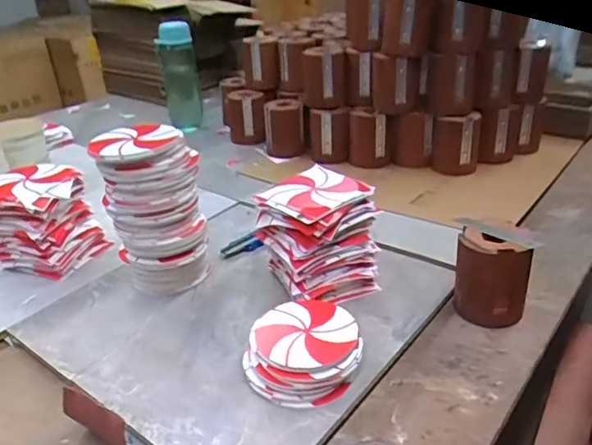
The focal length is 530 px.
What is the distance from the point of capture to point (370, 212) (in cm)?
62.7

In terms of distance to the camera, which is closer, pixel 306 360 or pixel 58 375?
pixel 306 360

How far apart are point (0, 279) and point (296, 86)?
2.176 ft

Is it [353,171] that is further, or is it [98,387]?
[353,171]

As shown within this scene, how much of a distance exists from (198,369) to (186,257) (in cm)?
14.1

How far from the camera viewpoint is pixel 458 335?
591mm

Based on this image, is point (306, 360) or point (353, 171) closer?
point (306, 360)

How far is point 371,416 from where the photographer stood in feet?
1.661

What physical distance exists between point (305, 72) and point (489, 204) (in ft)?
1.435

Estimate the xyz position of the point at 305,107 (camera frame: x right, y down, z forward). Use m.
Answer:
(0.018, -0.220, 1.017)

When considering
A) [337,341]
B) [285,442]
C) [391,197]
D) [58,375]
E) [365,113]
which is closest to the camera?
[285,442]

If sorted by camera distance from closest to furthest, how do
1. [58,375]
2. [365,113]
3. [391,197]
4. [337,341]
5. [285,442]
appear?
[285,442] < [337,341] < [58,375] < [365,113] < [391,197]

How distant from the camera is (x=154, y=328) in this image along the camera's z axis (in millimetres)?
611

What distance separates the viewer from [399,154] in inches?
37.57

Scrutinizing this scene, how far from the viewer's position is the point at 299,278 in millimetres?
605

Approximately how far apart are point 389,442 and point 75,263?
0.490 metres

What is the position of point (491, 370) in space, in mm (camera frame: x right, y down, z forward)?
(199, 151, 538)

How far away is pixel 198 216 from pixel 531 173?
67.8cm

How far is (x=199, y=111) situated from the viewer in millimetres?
1233

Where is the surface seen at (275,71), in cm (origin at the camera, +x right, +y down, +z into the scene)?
(-4.5, -33.4, 117.1)

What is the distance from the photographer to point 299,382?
1.590ft

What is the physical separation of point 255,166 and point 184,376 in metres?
0.557

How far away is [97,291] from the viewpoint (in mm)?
690
